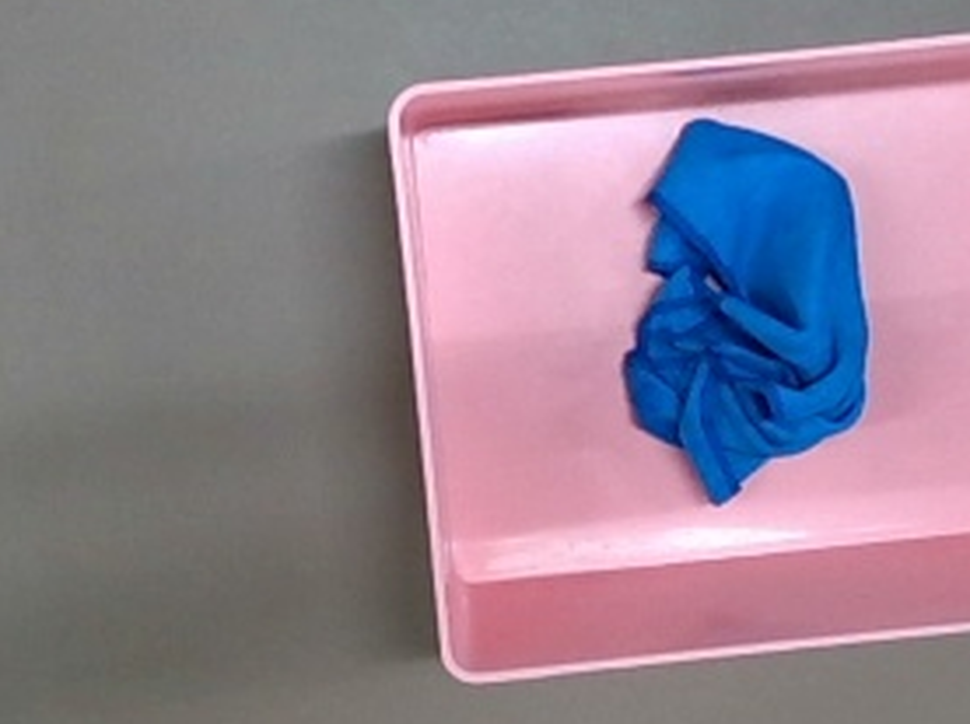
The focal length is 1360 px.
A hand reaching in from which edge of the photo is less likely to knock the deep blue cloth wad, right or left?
left
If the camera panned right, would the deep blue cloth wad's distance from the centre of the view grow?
no
